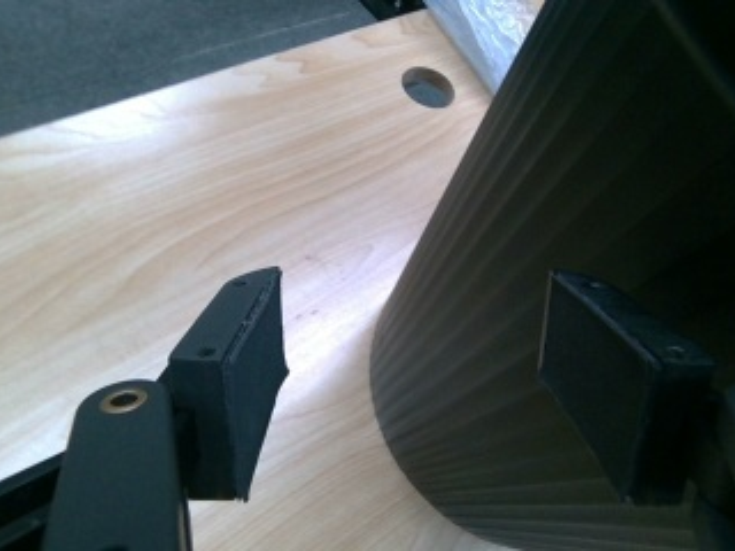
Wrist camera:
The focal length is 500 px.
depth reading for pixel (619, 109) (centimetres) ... 10.1
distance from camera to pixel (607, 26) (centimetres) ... 9.9
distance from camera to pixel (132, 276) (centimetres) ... 29.5
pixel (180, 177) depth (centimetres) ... 33.4
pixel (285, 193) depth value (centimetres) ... 34.9
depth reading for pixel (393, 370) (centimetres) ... 25.7
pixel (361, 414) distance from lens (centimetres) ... 29.2
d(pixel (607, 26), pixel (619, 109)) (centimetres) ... 1.6
